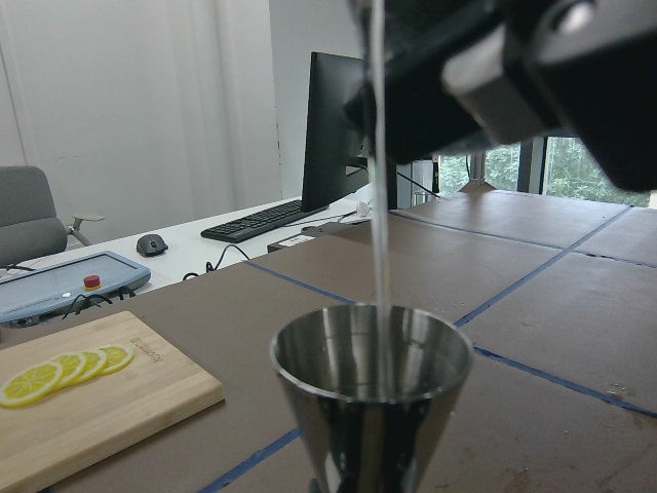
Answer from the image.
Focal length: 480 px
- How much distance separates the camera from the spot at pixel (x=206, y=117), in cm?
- 265.8 cm
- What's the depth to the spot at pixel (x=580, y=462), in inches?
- 14.4 in
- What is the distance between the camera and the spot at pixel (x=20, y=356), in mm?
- 516 mm
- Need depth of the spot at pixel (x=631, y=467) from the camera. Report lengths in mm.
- 358 mm
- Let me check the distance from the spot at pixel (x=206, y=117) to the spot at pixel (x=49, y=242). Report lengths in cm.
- 105.2 cm
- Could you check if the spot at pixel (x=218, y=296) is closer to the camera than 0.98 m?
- yes
